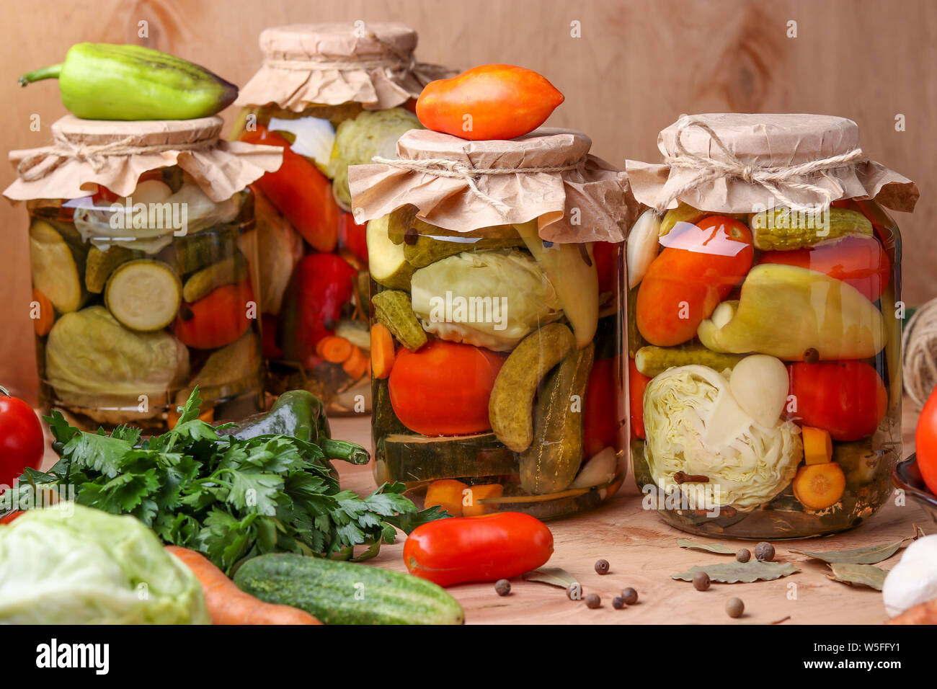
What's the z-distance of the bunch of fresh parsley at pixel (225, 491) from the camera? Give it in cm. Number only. 92.7
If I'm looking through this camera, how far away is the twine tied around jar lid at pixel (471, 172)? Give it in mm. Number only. 981
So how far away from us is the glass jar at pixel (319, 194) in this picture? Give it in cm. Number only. 119.8
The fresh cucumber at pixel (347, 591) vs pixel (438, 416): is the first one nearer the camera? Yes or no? yes
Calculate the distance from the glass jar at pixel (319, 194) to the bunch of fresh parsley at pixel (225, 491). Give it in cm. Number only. 32.5
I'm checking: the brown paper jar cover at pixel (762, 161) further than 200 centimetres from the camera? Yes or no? no
